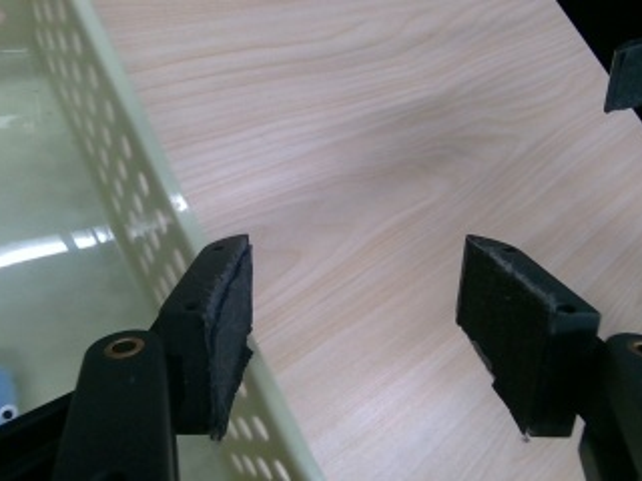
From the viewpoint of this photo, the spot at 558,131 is 39.9 centimetres away.
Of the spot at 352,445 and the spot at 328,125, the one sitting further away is the spot at 328,125.
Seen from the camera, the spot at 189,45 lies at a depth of 26.3 centimetres.
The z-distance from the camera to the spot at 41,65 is 21.6 centimetres.
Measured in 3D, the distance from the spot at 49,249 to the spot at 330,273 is 13.9 centimetres.
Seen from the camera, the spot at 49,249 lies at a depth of 19.1 centimetres.
